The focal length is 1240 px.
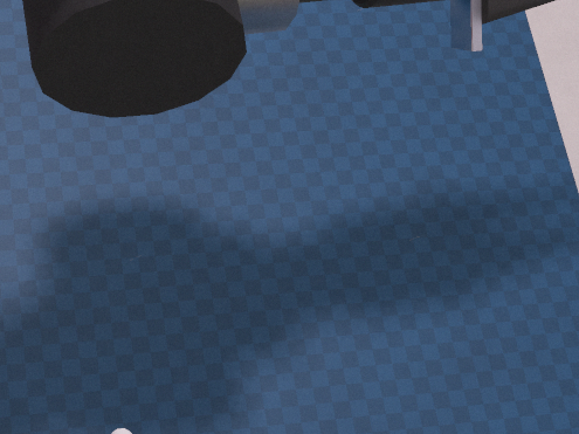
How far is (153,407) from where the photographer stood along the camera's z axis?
2.178 feet

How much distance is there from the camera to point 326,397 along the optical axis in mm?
685

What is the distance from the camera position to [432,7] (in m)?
0.827

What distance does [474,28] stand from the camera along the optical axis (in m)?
0.606

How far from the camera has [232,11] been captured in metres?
0.512

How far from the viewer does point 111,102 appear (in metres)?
0.549

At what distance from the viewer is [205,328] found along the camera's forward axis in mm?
691
